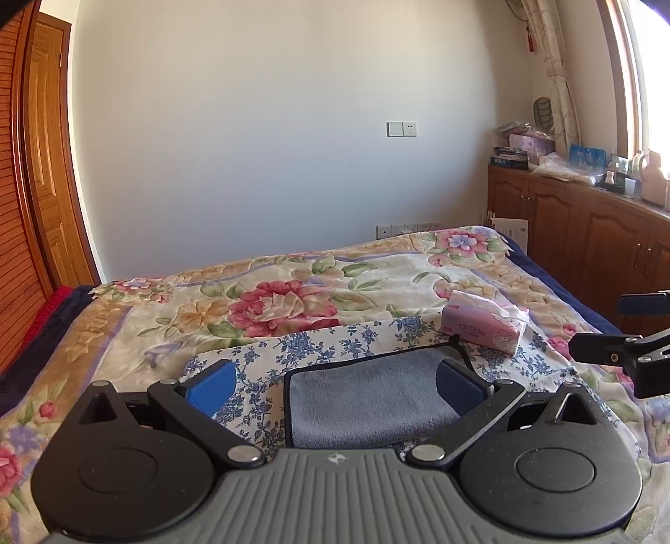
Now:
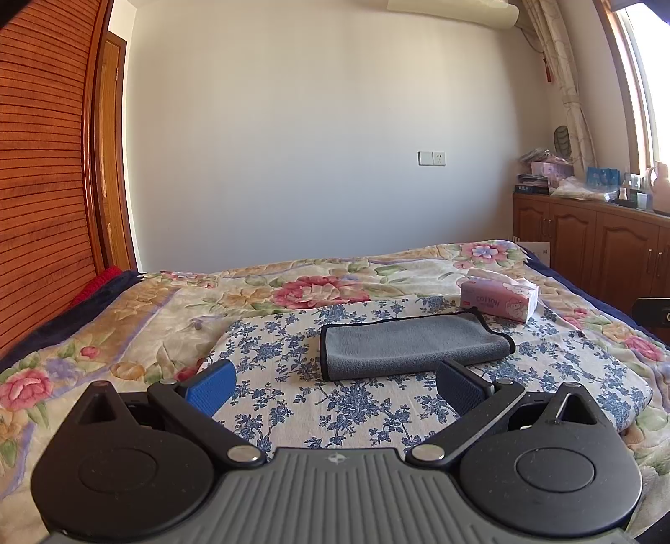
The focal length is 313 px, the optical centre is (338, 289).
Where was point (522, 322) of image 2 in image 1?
[510, 355]
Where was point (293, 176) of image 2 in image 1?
[251, 154]
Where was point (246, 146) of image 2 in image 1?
[199, 125]
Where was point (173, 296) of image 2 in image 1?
[125, 319]
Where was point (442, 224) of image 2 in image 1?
[413, 199]
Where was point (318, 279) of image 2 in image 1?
[280, 285]
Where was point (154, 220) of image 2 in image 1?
[108, 212]
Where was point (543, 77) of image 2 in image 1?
[525, 46]
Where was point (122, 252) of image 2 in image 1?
[78, 250]
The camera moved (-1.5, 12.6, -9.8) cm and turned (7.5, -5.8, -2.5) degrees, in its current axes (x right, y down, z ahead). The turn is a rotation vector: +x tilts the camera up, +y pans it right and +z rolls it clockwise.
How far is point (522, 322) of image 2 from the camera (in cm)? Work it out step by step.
In image 1: (510, 355)
Lens distortion: too large to triangulate
Depth by eye ≈ 52.8 cm
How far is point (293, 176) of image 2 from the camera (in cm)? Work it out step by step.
In image 1: (251, 154)
Lens distortion: too large to triangulate
Depth by eye ≈ 168.7 cm
